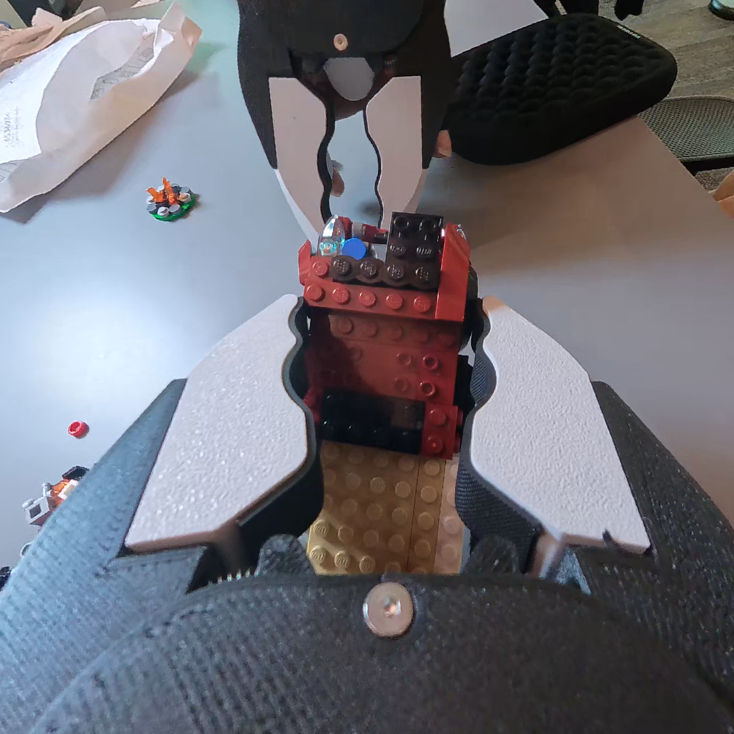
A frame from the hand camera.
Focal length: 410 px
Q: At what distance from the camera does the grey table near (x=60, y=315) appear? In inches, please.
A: 11 in.
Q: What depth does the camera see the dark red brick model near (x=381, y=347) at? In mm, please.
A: 125 mm.
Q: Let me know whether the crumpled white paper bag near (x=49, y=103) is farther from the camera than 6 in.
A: Yes.
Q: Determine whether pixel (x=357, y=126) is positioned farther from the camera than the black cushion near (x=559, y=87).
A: Yes.
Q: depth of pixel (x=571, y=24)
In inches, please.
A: 12 in.
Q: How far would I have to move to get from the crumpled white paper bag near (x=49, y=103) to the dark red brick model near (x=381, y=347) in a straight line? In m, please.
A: 0.36 m.
